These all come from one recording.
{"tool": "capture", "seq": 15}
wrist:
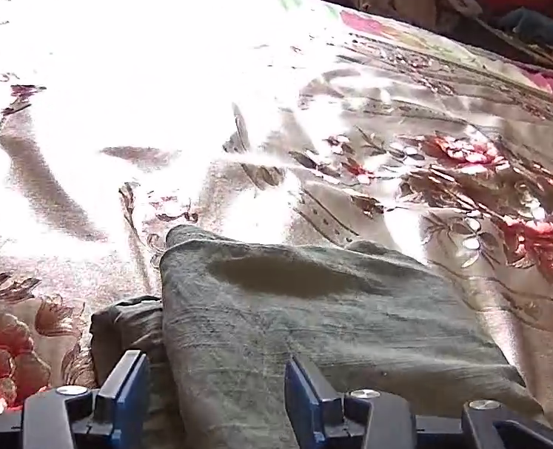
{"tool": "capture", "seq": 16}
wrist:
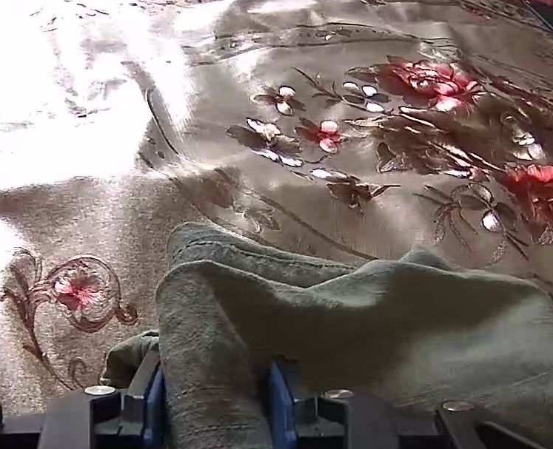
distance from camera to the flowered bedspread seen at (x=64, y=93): 31.7 cm
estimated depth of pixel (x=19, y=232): 21.9 cm
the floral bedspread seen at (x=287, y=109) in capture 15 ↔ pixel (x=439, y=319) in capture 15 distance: 33.5 cm
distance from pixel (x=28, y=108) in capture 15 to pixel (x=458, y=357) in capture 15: 35.4 cm
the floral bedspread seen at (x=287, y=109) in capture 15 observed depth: 56.4 cm
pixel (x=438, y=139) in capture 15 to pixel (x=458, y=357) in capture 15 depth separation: 35.6 cm
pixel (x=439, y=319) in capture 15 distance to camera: 28.5 cm
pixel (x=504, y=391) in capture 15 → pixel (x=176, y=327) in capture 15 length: 16.0 cm
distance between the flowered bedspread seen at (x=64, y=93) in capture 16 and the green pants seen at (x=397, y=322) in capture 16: 24.4 cm
